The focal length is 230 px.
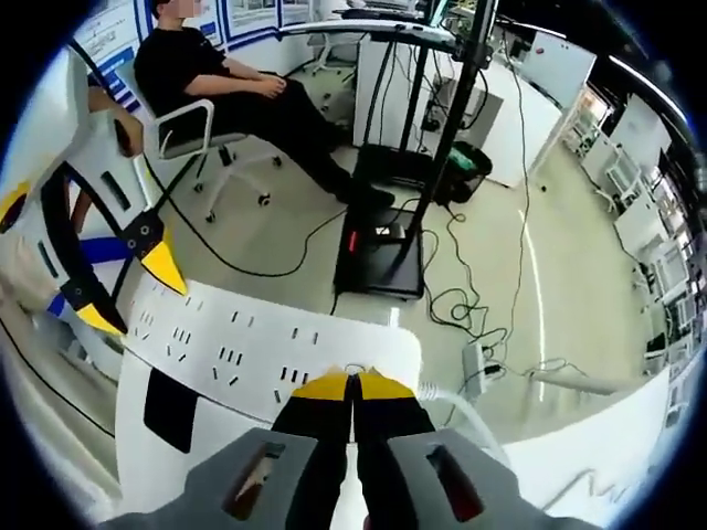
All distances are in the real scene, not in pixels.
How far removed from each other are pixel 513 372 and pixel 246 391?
111.0 centimetres

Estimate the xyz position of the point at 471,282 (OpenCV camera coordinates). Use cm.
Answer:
(55.5, 6.1, 99.1)

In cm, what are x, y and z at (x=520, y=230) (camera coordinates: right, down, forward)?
(106.3, -24.6, 117.7)

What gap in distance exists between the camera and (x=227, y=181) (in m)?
1.245

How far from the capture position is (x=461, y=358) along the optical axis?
0.831 meters

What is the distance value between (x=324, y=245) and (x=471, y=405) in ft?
3.119

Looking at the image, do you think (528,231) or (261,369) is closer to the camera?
(261,369)

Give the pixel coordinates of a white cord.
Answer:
(454,400)

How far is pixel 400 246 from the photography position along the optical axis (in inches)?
38.54

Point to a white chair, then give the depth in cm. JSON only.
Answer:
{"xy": [193, 138], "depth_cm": 67.9}

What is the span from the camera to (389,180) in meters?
1.207

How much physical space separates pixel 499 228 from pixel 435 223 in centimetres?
44.0

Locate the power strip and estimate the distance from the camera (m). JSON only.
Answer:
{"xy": [254, 348], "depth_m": 0.123}

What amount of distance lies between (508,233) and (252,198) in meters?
1.505

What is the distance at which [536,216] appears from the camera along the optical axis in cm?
125.3

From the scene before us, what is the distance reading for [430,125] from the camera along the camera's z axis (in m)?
1.496

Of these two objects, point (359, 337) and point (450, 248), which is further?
point (450, 248)

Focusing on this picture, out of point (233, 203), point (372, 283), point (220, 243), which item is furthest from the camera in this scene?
point (233, 203)

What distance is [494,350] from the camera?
0.837 metres

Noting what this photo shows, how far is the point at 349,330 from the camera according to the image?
13.4cm
